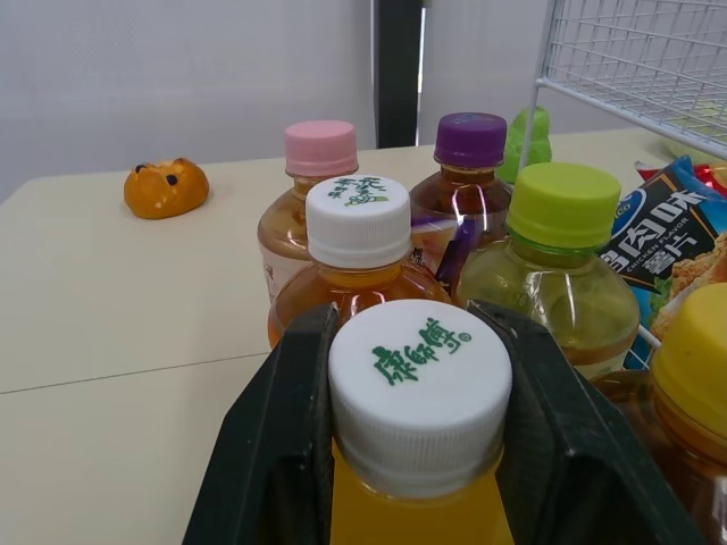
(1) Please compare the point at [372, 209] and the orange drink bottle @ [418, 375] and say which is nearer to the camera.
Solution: the orange drink bottle @ [418, 375]
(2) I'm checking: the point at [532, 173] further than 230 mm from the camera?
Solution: no
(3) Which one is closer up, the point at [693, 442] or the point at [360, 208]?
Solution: the point at [693, 442]
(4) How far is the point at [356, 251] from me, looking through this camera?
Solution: 115 mm
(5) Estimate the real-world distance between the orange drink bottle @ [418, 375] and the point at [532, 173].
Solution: 87 mm
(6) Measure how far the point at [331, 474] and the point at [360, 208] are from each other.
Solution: 64 mm
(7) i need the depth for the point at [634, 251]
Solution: 244 mm
